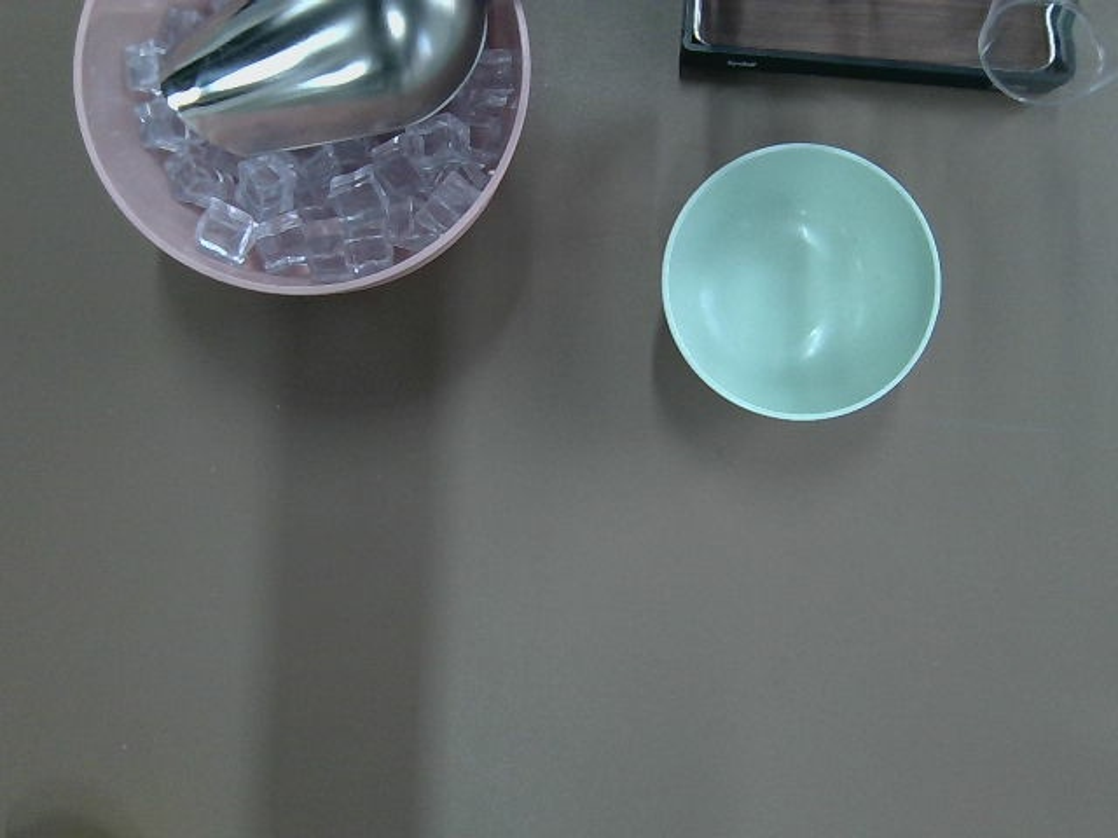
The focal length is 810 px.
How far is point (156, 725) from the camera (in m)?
0.437
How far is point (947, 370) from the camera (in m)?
0.448
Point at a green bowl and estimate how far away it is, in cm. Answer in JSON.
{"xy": [800, 280], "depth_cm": 44.1}
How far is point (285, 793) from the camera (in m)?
0.437
